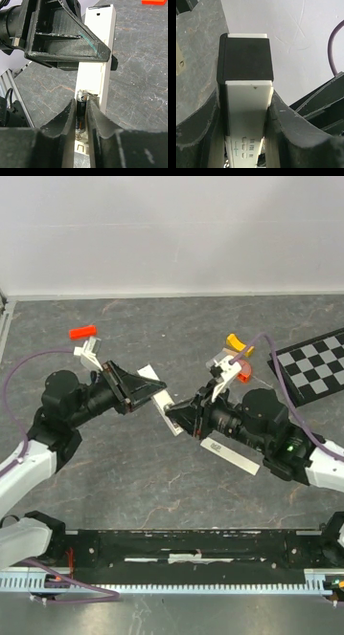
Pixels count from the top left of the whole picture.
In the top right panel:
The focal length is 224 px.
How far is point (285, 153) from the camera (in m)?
0.057
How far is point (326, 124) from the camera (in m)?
0.212
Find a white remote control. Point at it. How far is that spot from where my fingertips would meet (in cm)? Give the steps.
Where the fingertips would meet: at (245, 89), depth ≈ 14.9 cm
White remote control: at (248, 136), depth ≈ 12.3 cm
Forward = object depth − fingertip depth = 12.3 − 14.9 = -2.6 cm
Right of the fingertips ≈ 0.2 cm
Down from the fingertips ≈ 2.3 cm
Total distance = √(forward² + right² + down²) = √((-2.6)² + 0.2² + 2.3²) = 3.5 cm
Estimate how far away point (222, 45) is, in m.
0.099
